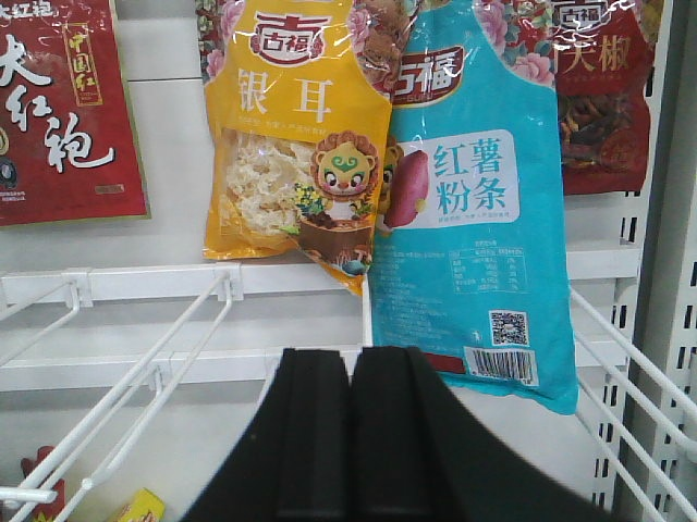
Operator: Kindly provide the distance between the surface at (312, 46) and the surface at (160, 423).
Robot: 45.2 cm
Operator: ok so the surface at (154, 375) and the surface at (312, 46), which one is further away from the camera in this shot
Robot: the surface at (154, 375)
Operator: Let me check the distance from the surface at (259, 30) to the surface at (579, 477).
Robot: 61.5 cm
